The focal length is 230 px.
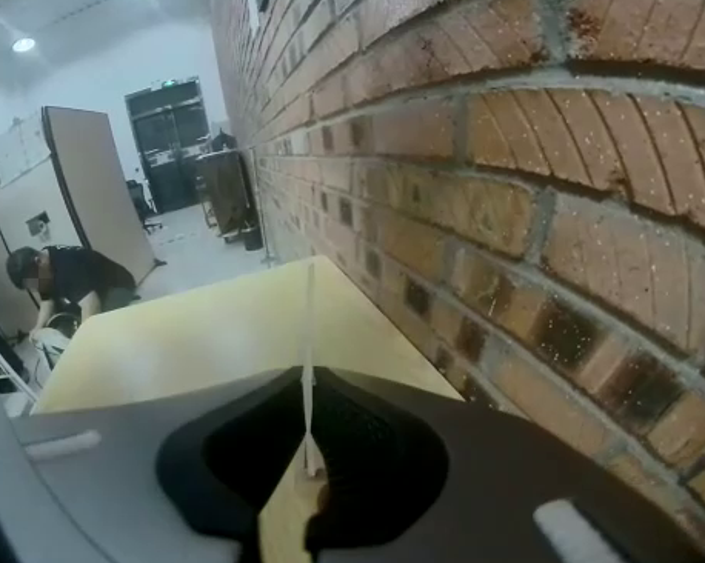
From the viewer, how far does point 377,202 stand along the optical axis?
11.16 inches

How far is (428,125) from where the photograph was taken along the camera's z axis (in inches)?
6.69

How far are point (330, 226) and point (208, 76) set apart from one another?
5720 mm

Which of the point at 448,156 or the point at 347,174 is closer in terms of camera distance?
the point at 448,156

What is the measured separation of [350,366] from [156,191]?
5872mm

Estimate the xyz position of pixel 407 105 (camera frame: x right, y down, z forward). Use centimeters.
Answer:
(5.6, -15.8, 17.8)

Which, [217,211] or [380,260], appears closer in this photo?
[380,260]

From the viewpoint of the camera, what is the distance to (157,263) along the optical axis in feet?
6.892

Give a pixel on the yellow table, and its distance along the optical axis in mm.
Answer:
(173,331), 333 mm

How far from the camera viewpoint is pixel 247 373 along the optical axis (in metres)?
0.279

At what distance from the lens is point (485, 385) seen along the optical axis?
8.37 inches

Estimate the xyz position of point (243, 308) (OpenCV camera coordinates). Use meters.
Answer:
(-0.194, 0.052, 0.389)

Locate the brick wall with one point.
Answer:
(511, 100)

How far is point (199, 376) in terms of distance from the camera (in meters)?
0.267

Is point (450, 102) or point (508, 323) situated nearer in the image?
point (450, 102)

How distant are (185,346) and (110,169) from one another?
8.302 feet

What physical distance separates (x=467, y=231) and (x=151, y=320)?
1.712 feet

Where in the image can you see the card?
(310, 308)

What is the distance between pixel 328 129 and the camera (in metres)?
0.324

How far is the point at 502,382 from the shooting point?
0.631ft
